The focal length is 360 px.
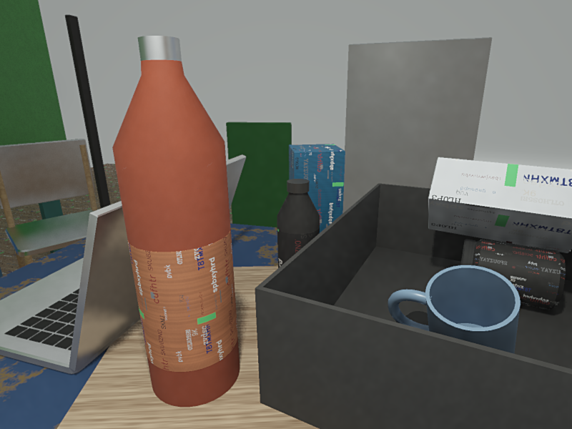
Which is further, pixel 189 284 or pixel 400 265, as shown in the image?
pixel 400 265

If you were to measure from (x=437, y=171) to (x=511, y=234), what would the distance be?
0.413 feet

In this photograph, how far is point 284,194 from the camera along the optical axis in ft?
7.463

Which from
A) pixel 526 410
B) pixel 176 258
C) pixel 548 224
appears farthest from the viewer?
pixel 548 224

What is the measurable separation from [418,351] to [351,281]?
29.8 centimetres

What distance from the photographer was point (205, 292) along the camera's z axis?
0.300 meters

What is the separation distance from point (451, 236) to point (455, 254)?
3.3 cm

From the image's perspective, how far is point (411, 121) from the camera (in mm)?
2041

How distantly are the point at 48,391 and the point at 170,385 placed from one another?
5.27 inches

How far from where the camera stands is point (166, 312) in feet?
0.975

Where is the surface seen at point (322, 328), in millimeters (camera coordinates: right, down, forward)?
(27, 87, 274)

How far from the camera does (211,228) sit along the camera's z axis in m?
0.290

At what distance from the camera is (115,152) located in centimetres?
27.0

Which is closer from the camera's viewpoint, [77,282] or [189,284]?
[189,284]

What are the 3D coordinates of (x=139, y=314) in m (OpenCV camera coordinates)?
(-0.185, 0.126, 0.452)

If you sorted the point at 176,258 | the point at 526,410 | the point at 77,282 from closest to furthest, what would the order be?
the point at 526,410 < the point at 176,258 < the point at 77,282

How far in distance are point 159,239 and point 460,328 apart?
235 millimetres

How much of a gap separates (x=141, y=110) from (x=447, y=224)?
0.416 metres

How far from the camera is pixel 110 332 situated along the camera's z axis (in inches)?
15.80

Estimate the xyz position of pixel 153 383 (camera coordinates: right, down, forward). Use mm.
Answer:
(-125, 160, 339)

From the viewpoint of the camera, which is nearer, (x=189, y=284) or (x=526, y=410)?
(x=526, y=410)

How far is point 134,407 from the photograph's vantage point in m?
0.329

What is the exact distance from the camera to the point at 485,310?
326 millimetres
